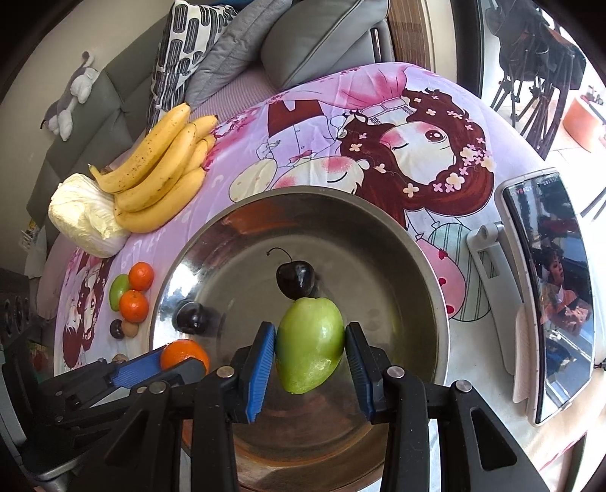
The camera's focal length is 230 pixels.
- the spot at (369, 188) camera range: 18 cm
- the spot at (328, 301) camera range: 12 cm
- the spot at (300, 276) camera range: 16 cm
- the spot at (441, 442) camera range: 5 cm
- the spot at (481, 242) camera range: 14 cm
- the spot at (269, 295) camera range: 18 cm
